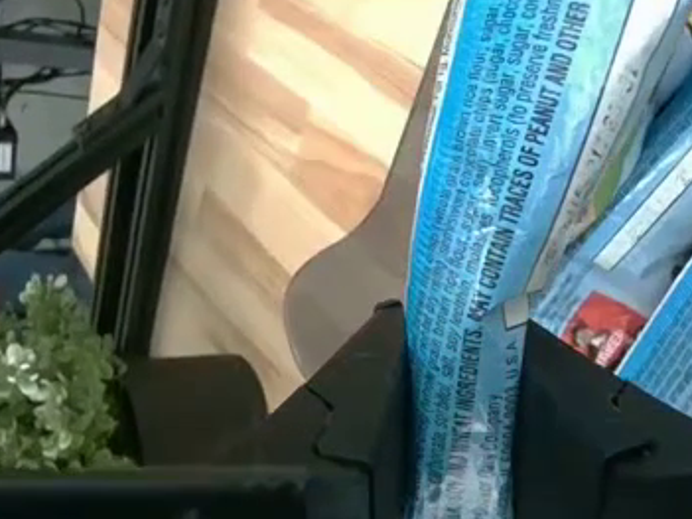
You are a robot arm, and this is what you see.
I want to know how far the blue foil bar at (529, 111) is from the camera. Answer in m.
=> roughly 0.073 m
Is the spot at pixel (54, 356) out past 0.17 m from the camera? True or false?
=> true
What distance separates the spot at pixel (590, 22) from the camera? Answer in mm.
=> roughly 70 mm
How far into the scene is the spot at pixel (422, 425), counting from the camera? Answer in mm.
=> roughly 85 mm
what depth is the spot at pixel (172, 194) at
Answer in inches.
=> roughly 17.2 in
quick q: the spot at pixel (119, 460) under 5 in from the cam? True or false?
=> false
